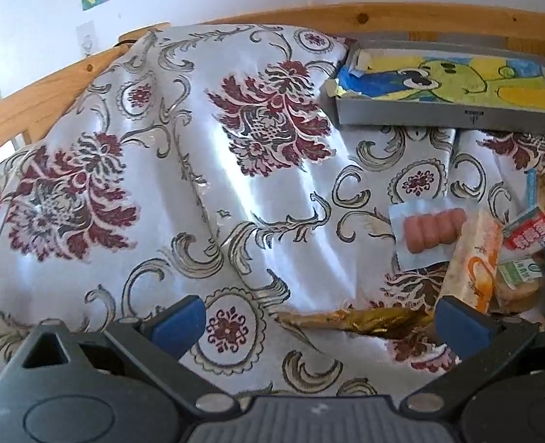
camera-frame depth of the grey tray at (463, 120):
37 cm
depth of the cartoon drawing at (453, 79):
49 cm
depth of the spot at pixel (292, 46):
48 cm
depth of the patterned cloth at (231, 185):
34 cm
